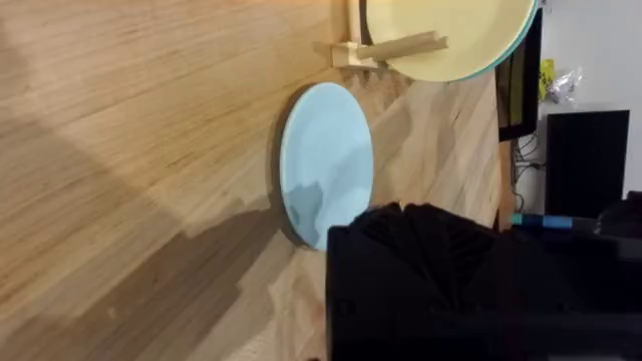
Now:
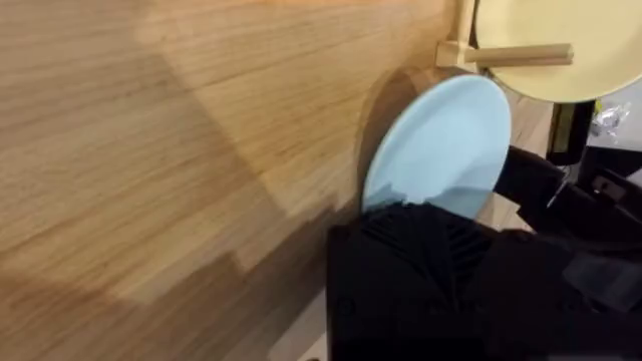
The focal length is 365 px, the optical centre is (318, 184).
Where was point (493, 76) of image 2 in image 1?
[392, 67]
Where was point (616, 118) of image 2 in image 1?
[571, 84]
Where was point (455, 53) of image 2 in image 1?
[346, 53]
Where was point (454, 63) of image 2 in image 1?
[347, 62]
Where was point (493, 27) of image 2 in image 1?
[381, 24]
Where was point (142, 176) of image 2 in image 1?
[29, 200]
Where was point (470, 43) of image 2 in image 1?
[363, 41]
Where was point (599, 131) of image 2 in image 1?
[557, 99]
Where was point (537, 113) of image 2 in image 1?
[476, 91]
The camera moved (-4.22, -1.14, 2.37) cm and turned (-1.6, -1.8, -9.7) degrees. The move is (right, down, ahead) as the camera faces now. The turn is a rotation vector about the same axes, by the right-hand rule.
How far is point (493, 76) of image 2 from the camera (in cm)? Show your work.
Match in image 1: (392, 67)
Lens distortion: small
Corrected for the turn = (392, 67) rotated by (1.6, 1.8, 9.7) degrees = (425, 70)
Shift in x = 425 - 493 = -68 px
Pixels from centre = 425 - 318 = 107 px
Depth = (focal length * move right - pixels from centre * move ahead) / shift = (365 * (-4.22) - 107 * 2.37) / (-68) = (-1540.3 - 253.59) / (-68) = -1793.89 / (-68) = 26.4 cm
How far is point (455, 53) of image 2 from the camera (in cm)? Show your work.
Match in image 1: (346, 53)
Lens distortion: small
Corrected for the turn = (346, 53) rotated by (1.6, 1.8, 9.7) degrees = (381, 49)
Shift in x = 381 - 455 = -74 px
Pixels from centre = 381 - 318 = 63 px
Depth = (focal length * move right - pixels from centre * move ahead) / shift = (365 * (-4.22) - 63 * 2.37) / (-74) = (-1540.3 - 149.31) / (-74) = -1689.61 / (-74) = 22.8 cm
